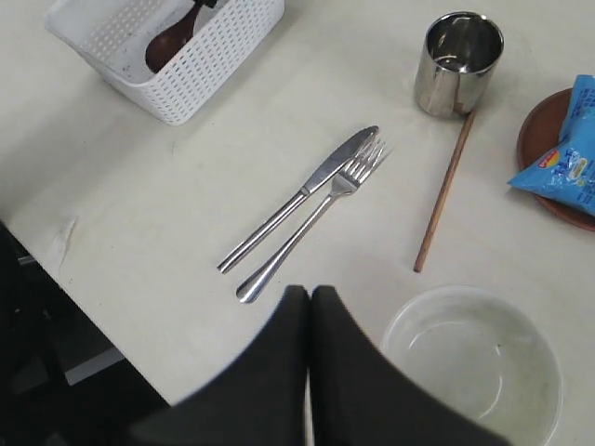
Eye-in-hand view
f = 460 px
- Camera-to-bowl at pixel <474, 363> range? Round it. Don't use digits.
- thirty-seven centimetres
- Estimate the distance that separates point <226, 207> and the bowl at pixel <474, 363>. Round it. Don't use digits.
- twenty-six centimetres
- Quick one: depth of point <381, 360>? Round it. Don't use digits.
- eight centimetres
